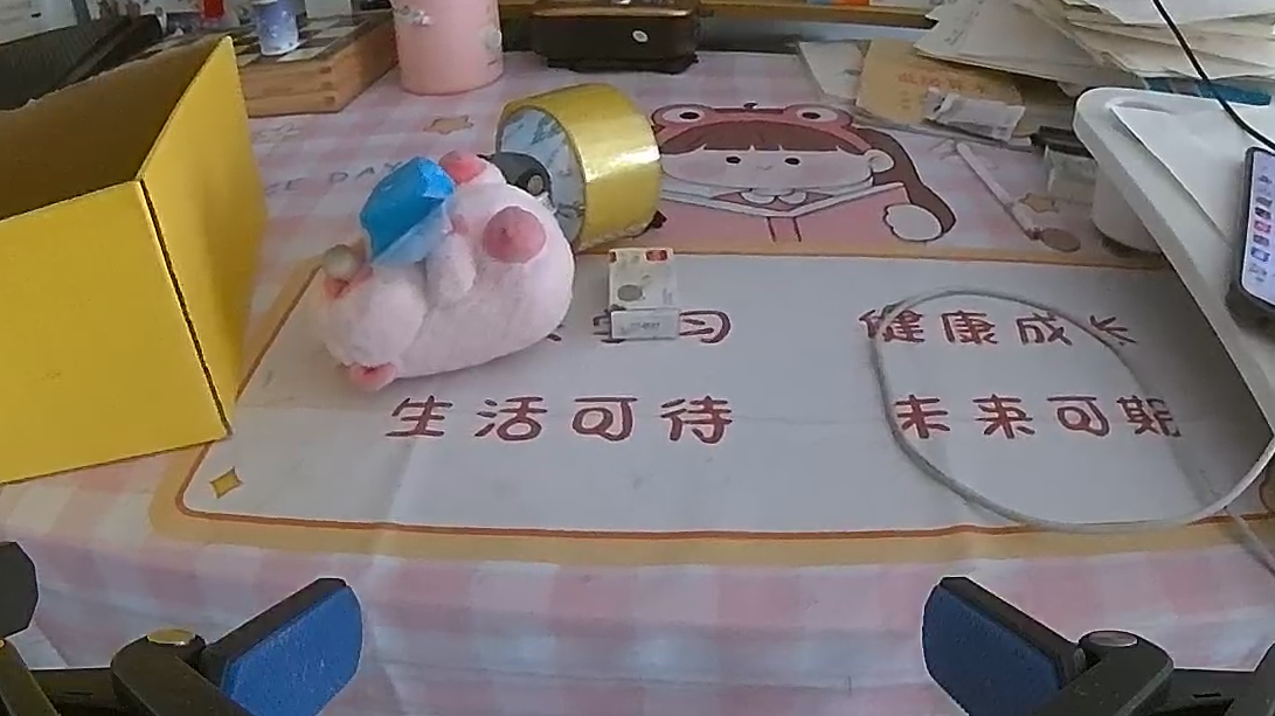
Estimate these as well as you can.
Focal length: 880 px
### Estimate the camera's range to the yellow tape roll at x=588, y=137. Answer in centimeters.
39.5cm.

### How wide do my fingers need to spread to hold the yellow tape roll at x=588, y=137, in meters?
0.056m.

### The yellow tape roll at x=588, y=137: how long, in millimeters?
84mm.

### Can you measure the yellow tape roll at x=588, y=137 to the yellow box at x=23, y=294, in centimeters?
25.6cm.

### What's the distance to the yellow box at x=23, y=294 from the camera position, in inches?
10.6in.

